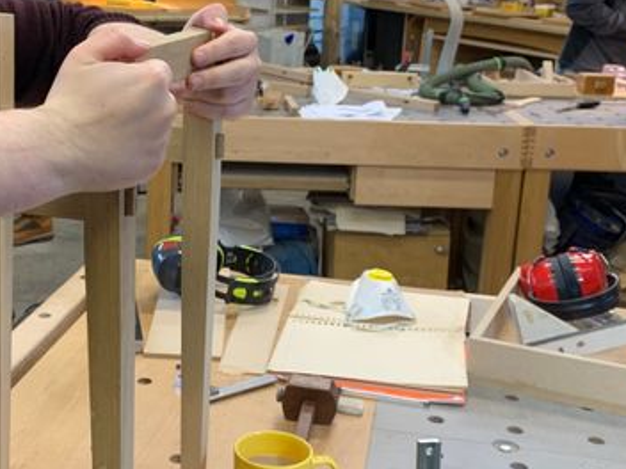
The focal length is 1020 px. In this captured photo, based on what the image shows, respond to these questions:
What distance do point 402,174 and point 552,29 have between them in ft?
13.3

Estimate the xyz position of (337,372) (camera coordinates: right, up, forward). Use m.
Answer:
(0.03, -0.20, 1.54)

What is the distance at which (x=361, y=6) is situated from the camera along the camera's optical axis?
8426 mm

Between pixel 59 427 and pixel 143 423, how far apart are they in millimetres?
111

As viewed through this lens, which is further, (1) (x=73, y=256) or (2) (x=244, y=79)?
(1) (x=73, y=256)

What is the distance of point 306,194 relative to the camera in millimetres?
3245

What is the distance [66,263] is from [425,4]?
13.5 feet

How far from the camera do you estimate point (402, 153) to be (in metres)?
2.99

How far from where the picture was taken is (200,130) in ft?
3.82

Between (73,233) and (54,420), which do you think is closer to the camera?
(54,420)

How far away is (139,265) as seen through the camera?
2.03m

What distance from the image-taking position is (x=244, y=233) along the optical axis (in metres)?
3.11

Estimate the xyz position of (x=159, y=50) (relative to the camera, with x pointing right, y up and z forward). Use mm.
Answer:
(-149, 179, 976)

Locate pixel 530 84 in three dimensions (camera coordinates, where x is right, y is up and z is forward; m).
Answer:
(0.74, 0.52, 3.57)

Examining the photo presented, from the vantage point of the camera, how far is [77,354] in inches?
59.9

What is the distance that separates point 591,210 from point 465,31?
14.4 feet

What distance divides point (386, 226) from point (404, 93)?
1.97 ft

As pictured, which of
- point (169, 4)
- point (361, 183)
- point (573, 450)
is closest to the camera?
point (573, 450)

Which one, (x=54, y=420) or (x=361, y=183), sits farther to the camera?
(x=361, y=183)

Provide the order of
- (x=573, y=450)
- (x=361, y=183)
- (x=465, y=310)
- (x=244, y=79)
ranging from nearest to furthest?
(x=244, y=79), (x=573, y=450), (x=465, y=310), (x=361, y=183)

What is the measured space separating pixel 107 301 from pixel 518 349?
83 cm

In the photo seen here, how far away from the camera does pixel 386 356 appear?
62.9 inches

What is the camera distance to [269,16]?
24.1ft
